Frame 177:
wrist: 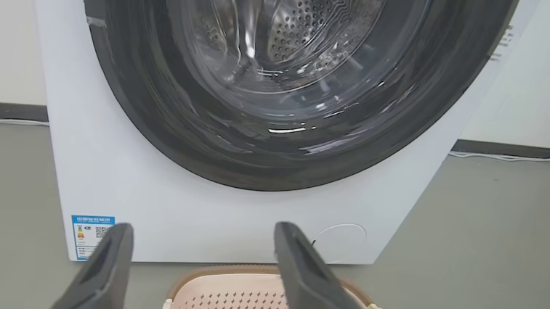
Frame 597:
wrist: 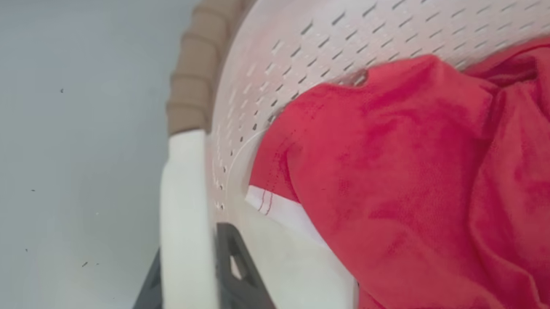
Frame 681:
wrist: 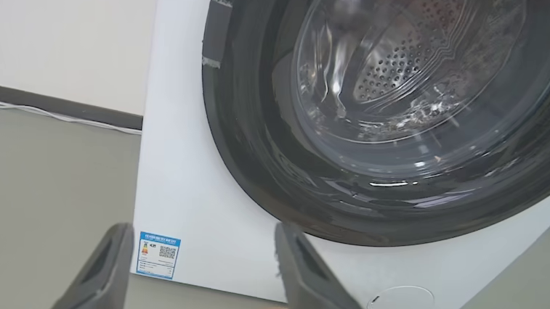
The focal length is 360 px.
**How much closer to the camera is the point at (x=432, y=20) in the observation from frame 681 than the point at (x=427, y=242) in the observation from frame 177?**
43.2 cm

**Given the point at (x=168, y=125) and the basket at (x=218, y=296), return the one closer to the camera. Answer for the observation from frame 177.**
The point at (x=168, y=125)

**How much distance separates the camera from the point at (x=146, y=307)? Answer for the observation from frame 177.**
57.0 cm

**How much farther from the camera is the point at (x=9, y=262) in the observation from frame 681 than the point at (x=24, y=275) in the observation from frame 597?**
35.9 cm

